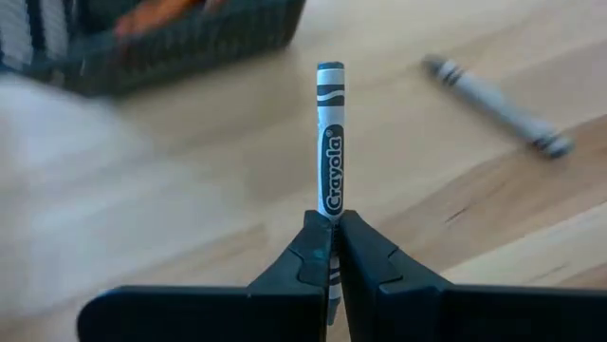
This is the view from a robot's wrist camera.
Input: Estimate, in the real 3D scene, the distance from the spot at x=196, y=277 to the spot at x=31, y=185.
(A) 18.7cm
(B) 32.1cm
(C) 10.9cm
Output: (C) 10.9cm
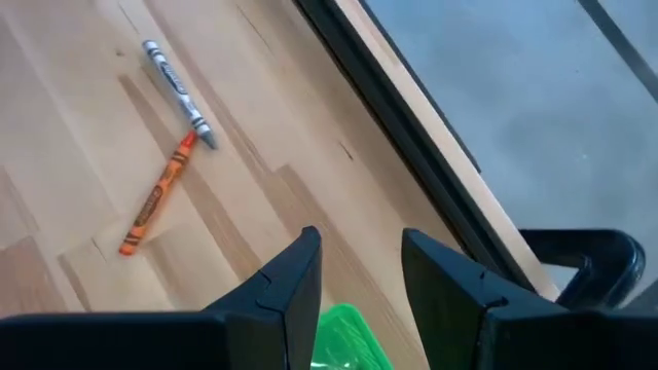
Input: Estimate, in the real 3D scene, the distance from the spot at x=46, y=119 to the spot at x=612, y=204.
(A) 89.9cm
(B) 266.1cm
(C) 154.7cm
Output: (C) 154.7cm
